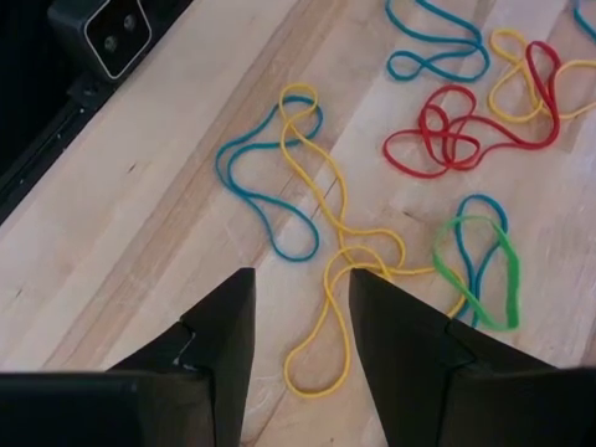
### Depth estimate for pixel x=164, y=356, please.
Its depth is about 5.9 centimetres.

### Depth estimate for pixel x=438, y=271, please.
Its depth is about 23.6 centimetres.

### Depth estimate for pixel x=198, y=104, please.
Its depth is about 25.6 centimetres.

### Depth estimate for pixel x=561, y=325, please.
Its depth is about 23.3 centimetres.

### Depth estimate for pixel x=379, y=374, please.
Its depth is about 8.8 centimetres.

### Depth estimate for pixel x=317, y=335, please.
Its depth is about 21.9 centimetres.

